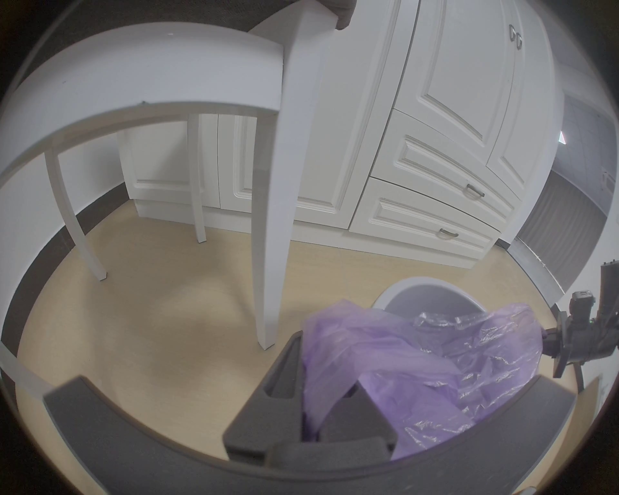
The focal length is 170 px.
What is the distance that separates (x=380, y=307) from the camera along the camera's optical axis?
0.117 m

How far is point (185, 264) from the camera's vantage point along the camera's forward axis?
38.8cm

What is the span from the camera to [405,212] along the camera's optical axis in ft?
1.570

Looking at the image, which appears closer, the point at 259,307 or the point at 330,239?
the point at 259,307

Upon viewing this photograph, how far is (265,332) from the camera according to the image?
0.229 m

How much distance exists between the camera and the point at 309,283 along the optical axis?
1.443 feet

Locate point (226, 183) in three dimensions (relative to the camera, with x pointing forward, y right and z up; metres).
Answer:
(0.416, -0.229, 0.178)

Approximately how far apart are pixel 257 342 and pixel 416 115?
628 mm

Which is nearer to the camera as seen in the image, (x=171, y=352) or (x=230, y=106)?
(x=230, y=106)

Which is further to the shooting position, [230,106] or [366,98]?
[366,98]

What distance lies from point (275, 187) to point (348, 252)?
50.5 centimetres

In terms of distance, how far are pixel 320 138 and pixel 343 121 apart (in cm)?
6.7

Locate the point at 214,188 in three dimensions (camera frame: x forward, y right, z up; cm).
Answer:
(42.1, -26.8, 17.1)

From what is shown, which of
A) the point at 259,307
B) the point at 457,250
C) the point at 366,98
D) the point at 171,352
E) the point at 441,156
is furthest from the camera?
the point at 457,250

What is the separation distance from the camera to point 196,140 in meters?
0.288

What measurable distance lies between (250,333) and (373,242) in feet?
1.552

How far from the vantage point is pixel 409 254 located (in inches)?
23.81

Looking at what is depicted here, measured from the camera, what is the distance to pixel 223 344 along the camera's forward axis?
0.271 meters

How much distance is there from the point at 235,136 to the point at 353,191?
33.8 cm

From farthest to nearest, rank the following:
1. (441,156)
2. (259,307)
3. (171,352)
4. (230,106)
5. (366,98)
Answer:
1. (441,156)
2. (366,98)
3. (171,352)
4. (259,307)
5. (230,106)

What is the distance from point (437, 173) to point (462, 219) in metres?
0.246

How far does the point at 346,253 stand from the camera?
1.871ft

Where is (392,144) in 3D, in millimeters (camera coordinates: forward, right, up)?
(351, 209, 260)
